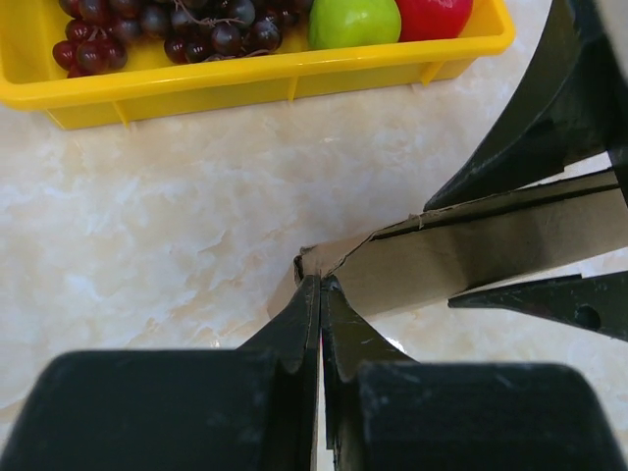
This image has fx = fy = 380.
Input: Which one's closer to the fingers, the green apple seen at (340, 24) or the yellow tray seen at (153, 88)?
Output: yellow tray
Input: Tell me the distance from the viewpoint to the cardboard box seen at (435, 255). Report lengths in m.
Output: 0.165
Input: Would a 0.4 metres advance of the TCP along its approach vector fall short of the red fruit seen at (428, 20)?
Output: no
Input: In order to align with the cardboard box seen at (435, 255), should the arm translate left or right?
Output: right
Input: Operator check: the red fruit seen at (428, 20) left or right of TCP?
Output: right
